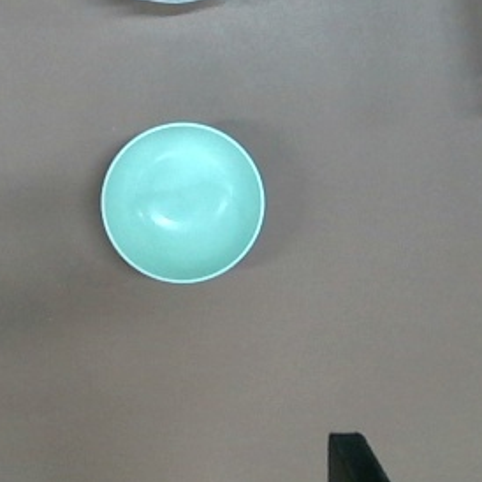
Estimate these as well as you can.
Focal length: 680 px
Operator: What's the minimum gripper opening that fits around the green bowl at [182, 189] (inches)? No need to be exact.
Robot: 5 in
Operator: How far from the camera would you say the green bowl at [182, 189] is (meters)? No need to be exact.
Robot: 0.60 m
